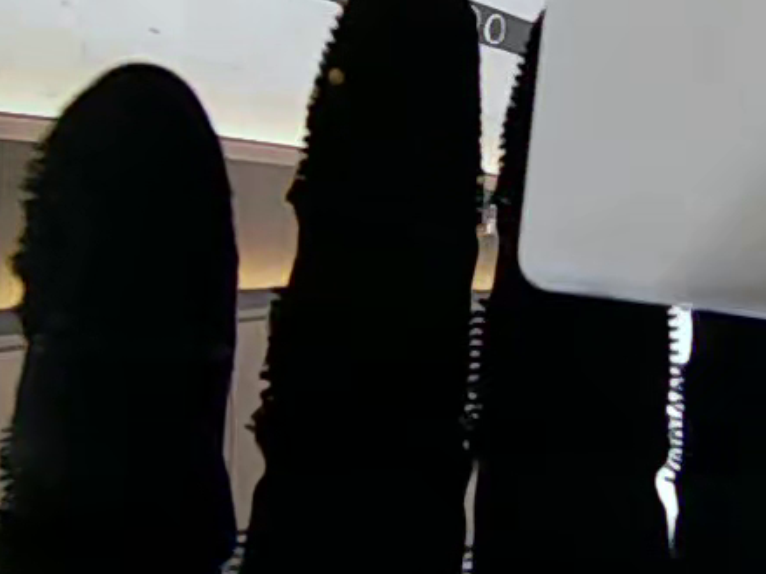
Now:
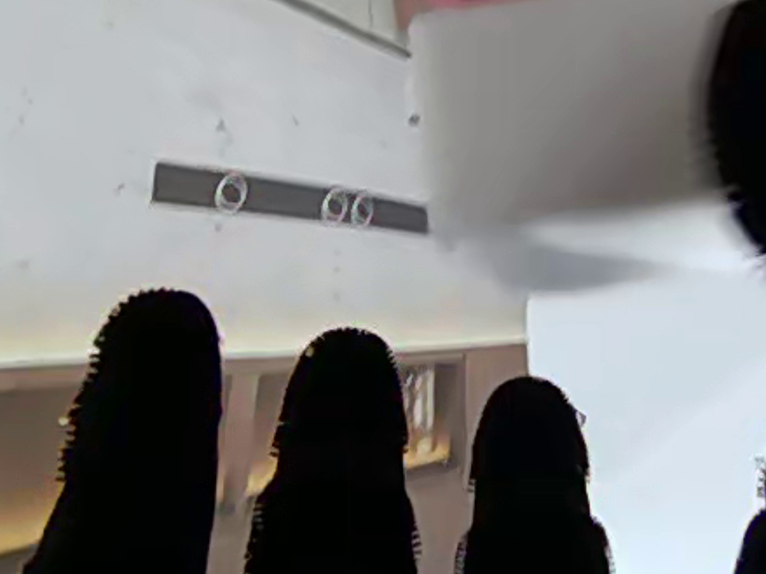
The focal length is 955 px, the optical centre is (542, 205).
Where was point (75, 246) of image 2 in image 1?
[205, 19]
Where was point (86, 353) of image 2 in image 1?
hidden
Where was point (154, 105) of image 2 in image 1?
out of view
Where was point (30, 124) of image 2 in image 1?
out of view
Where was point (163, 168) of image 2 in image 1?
out of view
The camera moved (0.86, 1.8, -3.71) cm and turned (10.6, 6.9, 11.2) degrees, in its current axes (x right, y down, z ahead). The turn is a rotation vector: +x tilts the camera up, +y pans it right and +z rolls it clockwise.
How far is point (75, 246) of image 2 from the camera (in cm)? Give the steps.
In image 1: (205, 19)
Lens distortion: small
Corrected for the turn = (205, 19) rotated by (-10.6, -6.9, -11.2) degrees = (61, 275)
Disparity in y = 275 − 246 = 29 px
Pixels from centre = 275 − 205 = 70 px
Depth = (focal length × move down − pixels from centre × move ahead) ÷ disparity = (955 × 1.8 − 70 × (-3.71)) ÷ 29 = (1719 − (-259.7)) ÷ 29 = 1978.7 ÷ 29 = 68.2 cm
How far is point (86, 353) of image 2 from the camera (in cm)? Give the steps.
In image 1: hidden, so can't triangulate
Depth by eye ≈ 68.5 cm
